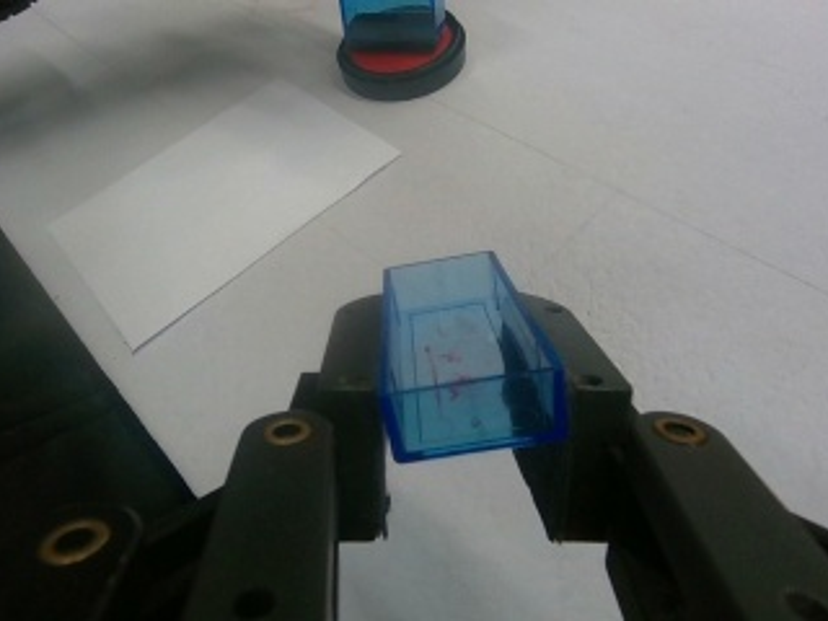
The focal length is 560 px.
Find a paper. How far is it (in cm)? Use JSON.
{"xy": [205, 208], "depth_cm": 26.9}
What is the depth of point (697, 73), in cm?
26.8
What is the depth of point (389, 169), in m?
0.264
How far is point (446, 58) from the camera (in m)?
0.284
